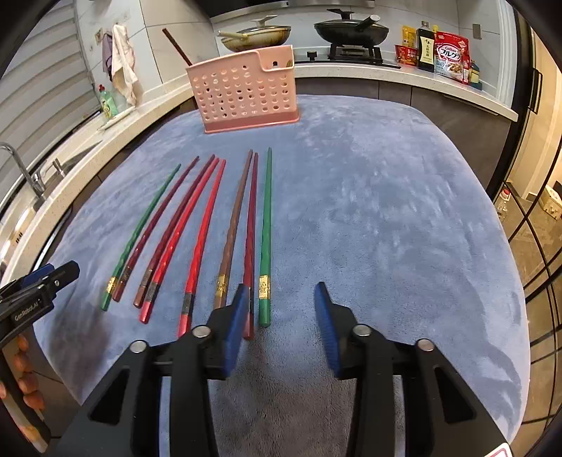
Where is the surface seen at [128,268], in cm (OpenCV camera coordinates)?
(-16.5, 3.4, 18.9)

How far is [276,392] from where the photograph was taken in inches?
4.55

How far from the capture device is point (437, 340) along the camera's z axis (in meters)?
0.116

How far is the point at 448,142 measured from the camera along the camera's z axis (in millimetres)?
276

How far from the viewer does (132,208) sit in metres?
0.258

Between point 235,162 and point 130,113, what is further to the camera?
point 130,113

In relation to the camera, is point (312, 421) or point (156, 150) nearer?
point (312, 421)

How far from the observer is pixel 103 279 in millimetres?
186

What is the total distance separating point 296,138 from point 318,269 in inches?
8.83

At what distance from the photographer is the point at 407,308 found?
13.7 cm

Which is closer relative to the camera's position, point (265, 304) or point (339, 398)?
point (339, 398)

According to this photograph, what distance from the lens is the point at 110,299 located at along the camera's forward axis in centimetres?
17.0

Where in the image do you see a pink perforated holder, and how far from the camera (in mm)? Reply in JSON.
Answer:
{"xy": [243, 91], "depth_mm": 306}

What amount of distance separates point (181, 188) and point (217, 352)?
0.820 ft

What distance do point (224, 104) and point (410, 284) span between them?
0.384m

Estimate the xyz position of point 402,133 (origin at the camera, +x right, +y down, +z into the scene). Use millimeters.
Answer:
(204, -175, 299)

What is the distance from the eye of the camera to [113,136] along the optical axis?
0.402 meters

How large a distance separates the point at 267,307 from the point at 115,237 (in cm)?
22.7
